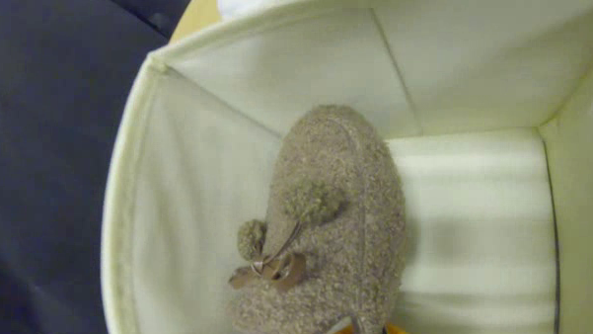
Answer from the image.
camera distance difference the spot at (x=440, y=271) vs the spot at (x=496, y=32) ... 9.5 cm
closer: the spot at (x=592, y=267) or the spot at (x=533, y=146) ... the spot at (x=592, y=267)
d_depth(the spot at (x=500, y=208), the spot at (x=589, y=277)) ... 7.6 cm
measured depth of the spot at (x=463, y=307) ... 16.7 cm
range the spot at (x=496, y=32) to the spot at (x=463, y=307) ... 18.7 cm
